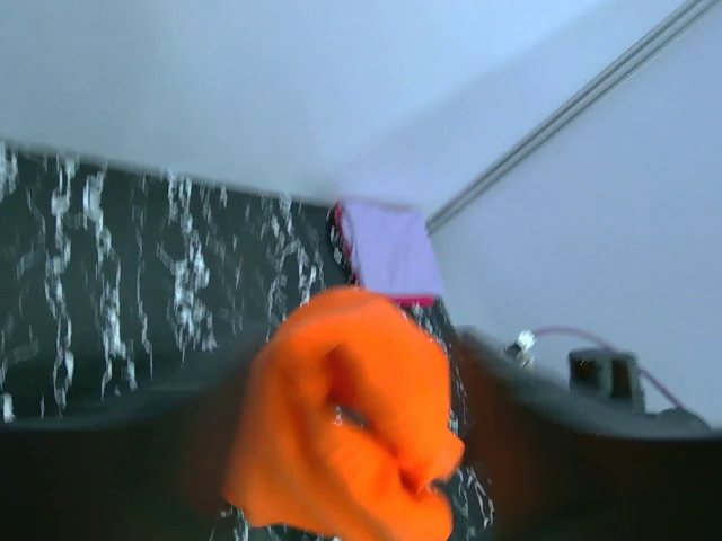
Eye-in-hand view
- the point at (197,82) z distance from camera: 62.2 centimeters
- 3D distance between the point at (665,283) and the point at (495,237): 36.1 centimeters
- lens-to-point at (542,524) distance: 7.4 centimeters
- the point at (195,519) z-depth: 8.5 centimeters
- the point at (665,283) z-depth: 77.1 centimeters
